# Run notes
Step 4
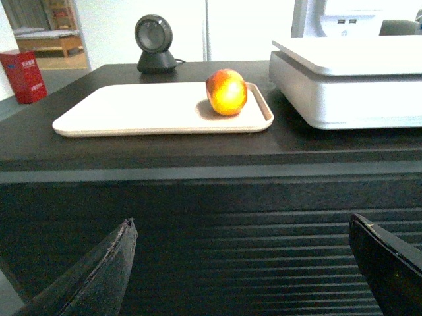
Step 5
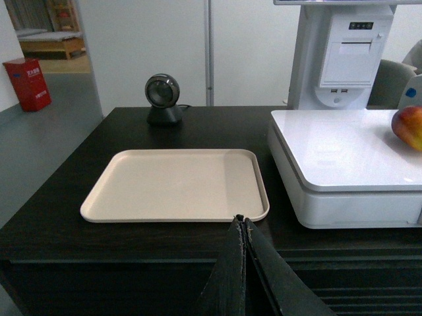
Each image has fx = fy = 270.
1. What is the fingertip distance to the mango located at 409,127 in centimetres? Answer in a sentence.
It's 43.2 cm.
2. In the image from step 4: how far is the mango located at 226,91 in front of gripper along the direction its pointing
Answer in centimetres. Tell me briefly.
30.0 cm ahead.
